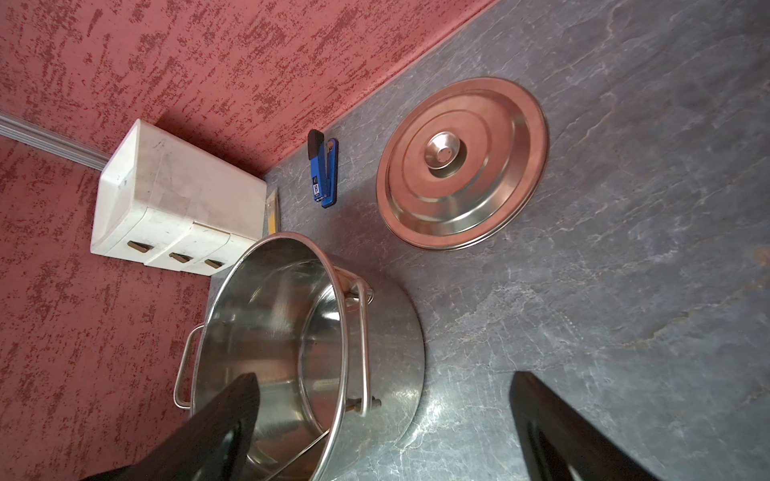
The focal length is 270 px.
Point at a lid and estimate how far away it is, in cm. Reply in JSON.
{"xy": [466, 151], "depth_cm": 38.2}
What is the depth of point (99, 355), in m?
0.597
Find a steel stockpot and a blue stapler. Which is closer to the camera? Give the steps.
Steel stockpot: pixel (333, 351), depth ≈ 43.8 cm
Blue stapler: pixel (322, 151), depth ≈ 55.5 cm
Compare the depths: 43.8 < 55.5
Closer to the camera: steel stockpot
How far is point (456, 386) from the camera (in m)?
0.323
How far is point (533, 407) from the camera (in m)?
0.082
